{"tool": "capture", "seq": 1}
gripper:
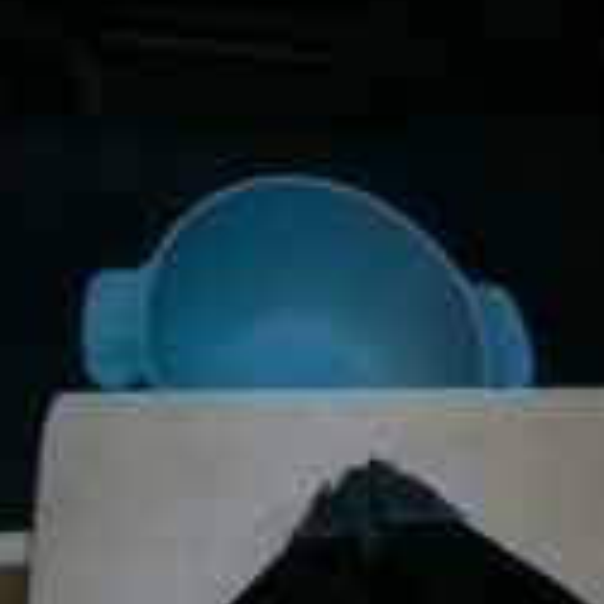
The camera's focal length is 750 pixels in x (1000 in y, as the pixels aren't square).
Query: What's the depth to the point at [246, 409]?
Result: The camera is separated from the point at [246, 409] by 11.8 centimetres.
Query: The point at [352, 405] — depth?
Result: The point at [352, 405] is at a depth of 12.0 centimetres.
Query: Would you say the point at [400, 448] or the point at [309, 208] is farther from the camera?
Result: Comparing the point at [400, 448] with the point at [309, 208], the object at greater depth is the point at [309, 208].
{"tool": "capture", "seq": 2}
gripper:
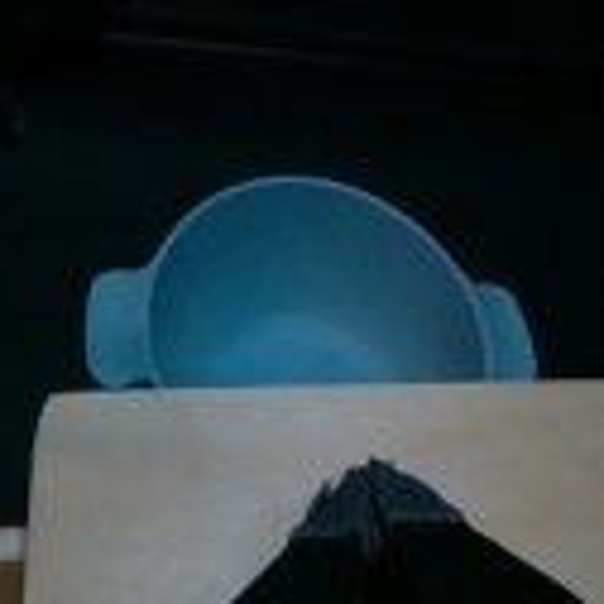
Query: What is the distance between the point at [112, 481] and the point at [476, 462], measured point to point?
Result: The estimated distance from the point at [476, 462] to the point at [112, 481] is 5.5 centimetres.
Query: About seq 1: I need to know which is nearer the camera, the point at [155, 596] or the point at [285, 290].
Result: Of the point at [155, 596] and the point at [285, 290], nearest the camera position is the point at [155, 596].
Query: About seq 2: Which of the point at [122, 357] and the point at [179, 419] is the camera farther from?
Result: Of the point at [122, 357] and the point at [179, 419], the one farther from the camera is the point at [122, 357].
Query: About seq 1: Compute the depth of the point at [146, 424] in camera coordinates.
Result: The point at [146, 424] has a depth from the camera of 11.4 centimetres.
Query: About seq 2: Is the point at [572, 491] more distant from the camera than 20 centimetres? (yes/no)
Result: No
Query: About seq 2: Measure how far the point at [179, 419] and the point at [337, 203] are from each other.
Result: The Euclidean distance from the point at [179, 419] to the point at [337, 203] measures 11.3 centimetres.
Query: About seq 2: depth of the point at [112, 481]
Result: The point at [112, 481] has a depth from the camera of 10.8 centimetres.
